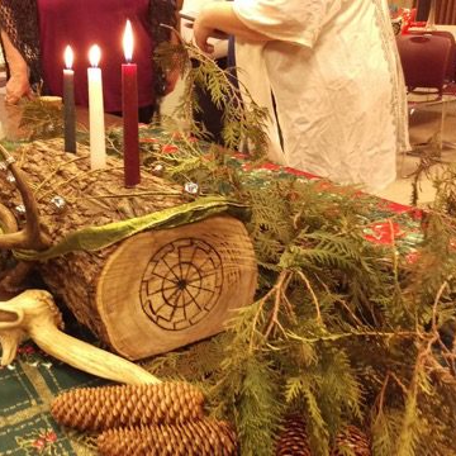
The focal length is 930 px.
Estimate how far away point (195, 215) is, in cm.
113.1
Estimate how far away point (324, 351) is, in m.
1.018
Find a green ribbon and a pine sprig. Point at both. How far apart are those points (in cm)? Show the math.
Green ribbon: at (136, 227), depth: about 110.9 cm
Pine sprig: at (219, 94), depth: about 133.5 cm
Gap in the image plane: about 22.8 cm
Depth gap = 133.5 - 110.9 = 22.6 cm
Distance = sqrt(gap in the image plane^2 + depth gap^2) = sqrt(22.8^2 + 22.6^2) = 32.1 cm
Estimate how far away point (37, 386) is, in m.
1.132
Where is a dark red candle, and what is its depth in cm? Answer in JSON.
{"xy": [129, 114], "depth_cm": 119.4}
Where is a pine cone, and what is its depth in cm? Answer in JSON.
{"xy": [128, 405], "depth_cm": 101.5}
